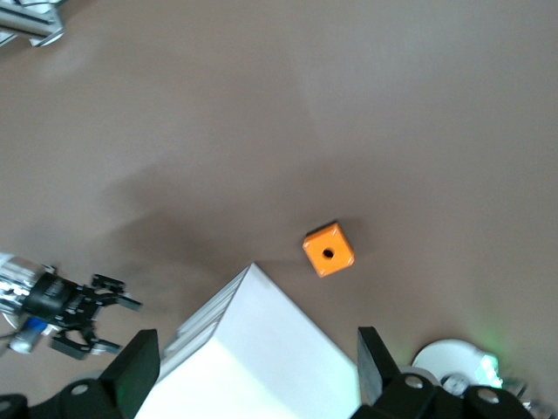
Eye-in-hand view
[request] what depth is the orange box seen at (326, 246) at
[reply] Approximately 25.5 inches.
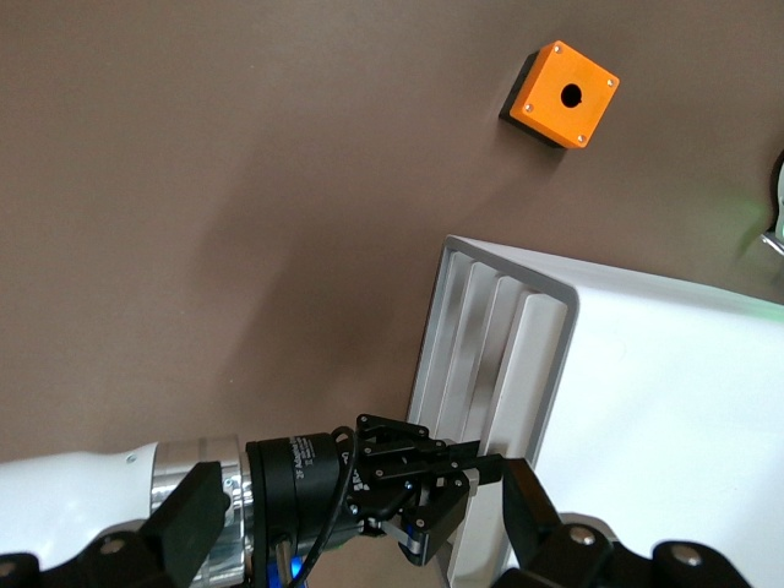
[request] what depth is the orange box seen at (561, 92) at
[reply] Approximately 17.7 inches.
